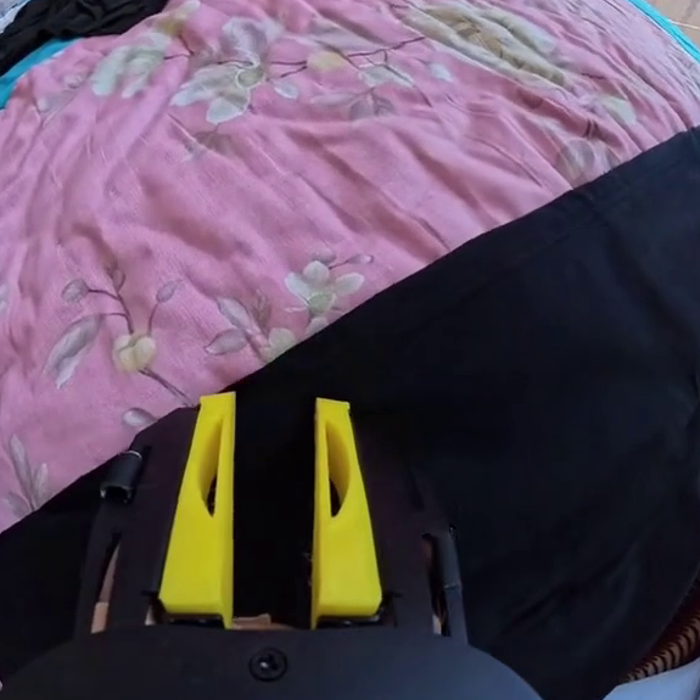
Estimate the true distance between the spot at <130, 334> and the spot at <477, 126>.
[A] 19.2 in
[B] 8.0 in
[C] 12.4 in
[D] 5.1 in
[C] 12.4 in
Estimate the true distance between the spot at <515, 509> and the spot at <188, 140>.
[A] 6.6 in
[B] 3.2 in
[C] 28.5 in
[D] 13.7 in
[D] 13.7 in
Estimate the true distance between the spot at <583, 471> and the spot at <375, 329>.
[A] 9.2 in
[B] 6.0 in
[B] 6.0 in
